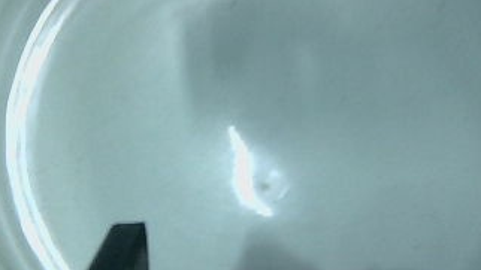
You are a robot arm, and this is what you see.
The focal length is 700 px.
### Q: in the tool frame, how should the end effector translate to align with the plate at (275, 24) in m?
left 0.016, up 0.047

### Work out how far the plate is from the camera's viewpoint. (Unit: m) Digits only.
0.178

